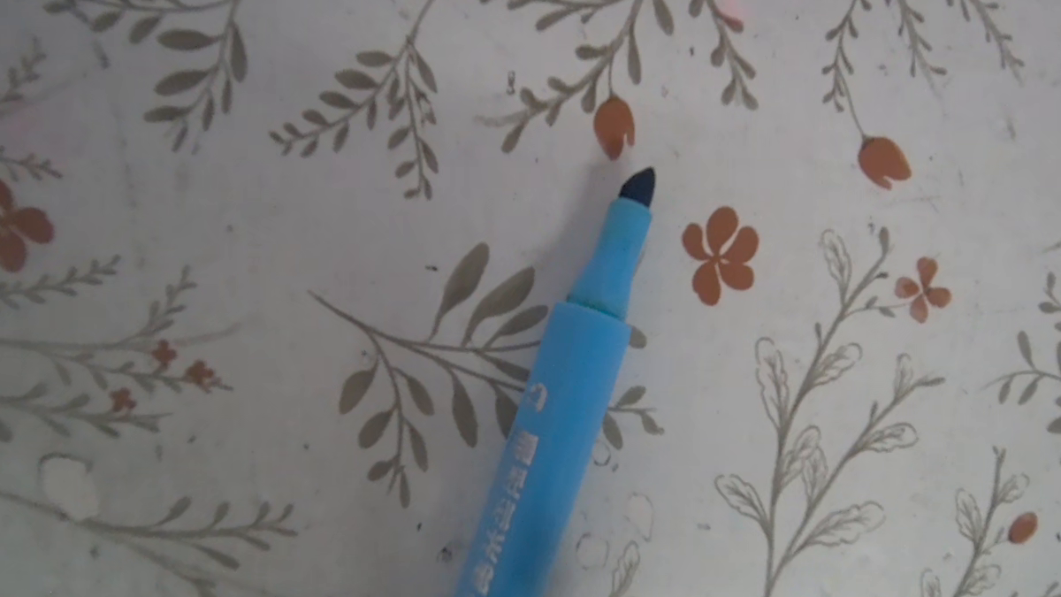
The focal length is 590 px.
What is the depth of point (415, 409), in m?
0.11
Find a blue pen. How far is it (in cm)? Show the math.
Pixel: (572, 380)
Opposite edges: (488, 495), (568, 522)
Size in pixels = sqrt((568 - 488)^2 + (522 - 495)^2) = 84 px
Real size ≈ 1.5 cm
Distance = focal length * real size / size in pixels = 590 * 1.5 / 84 = 10.5 cm
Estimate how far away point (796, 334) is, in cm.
12.1
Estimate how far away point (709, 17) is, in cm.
11.5
